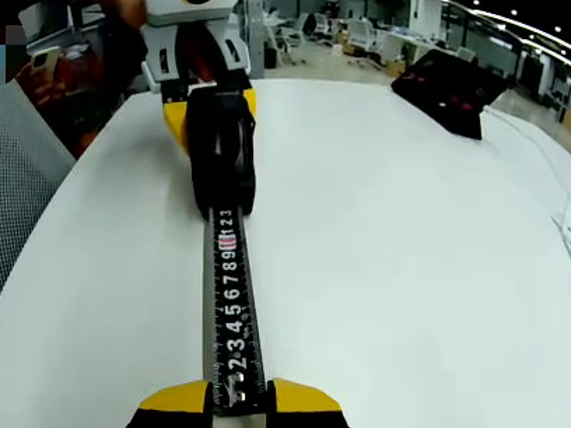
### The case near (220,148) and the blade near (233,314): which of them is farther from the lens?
The case is the farther one.

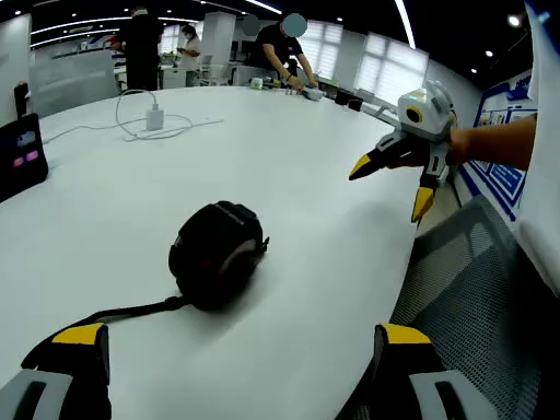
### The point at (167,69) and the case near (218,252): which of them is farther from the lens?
The point at (167,69) is the farther one.

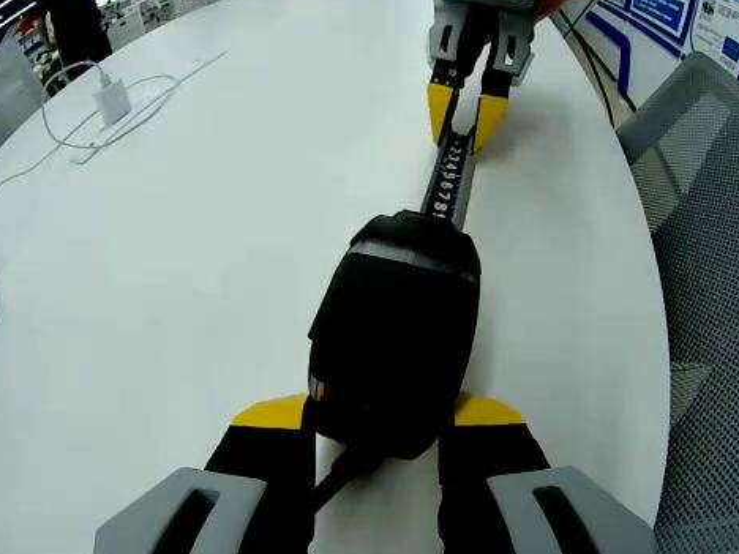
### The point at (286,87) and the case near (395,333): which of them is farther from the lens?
The point at (286,87) is the farther one.

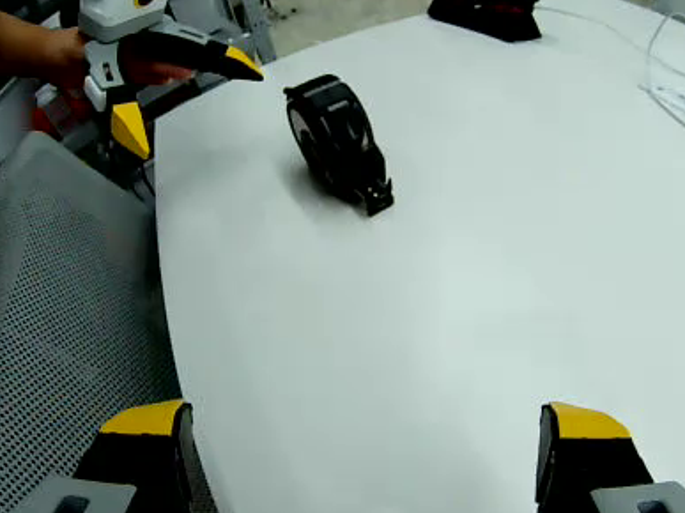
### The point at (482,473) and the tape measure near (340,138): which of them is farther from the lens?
The tape measure near (340,138) is the farther one.

